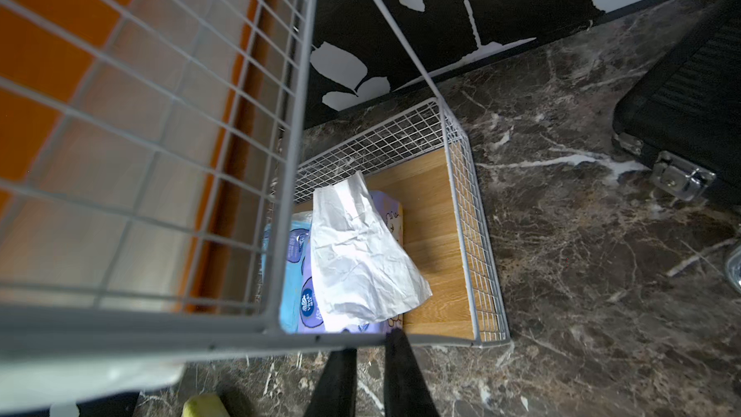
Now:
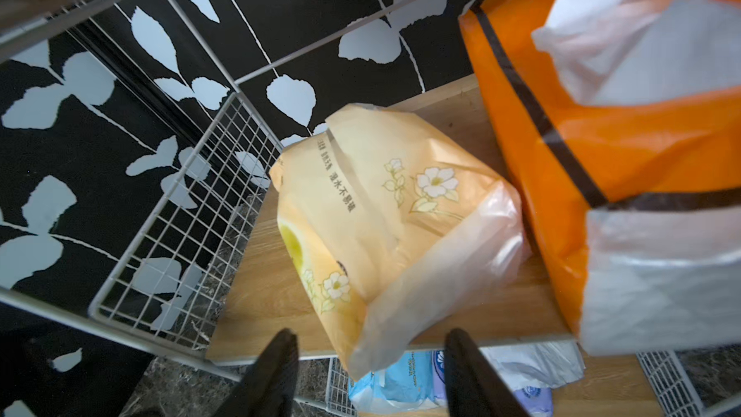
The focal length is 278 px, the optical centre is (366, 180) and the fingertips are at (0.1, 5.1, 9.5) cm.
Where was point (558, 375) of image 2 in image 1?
[388, 309]
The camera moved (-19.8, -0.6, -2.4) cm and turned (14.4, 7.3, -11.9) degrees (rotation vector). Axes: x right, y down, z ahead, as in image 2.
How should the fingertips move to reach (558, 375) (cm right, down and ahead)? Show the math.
In image 1: (388, 309)
Lens distortion: small
Without the rotation = (388, 309) rotated by (-14.4, -7.3, 11.9) degrees = (313, 406)
Shift in x = 313 - 558 = -245 px
Pixels from centre = 313 - 366 = -53 px
Depth = (focal length × move right - pixels from centre × move ahead) / shift = (278 × (-19.8) - (-53) × (-2.4)) / (-245) = (-5504.4 - 127.2) / (-245) = -5631.6 / (-245) = 23.0 cm
Right of the camera ≈ 15.9 cm
Down from the camera ≈ 15.1 cm
From the fingertips = (right, down, depth) - fingertips = (15.9, 15.1, 23.0) - (0.1, 5.1, 9.5) = (15.8, 10.0, 13.5) cm
Is that point where the fingertips would close? no
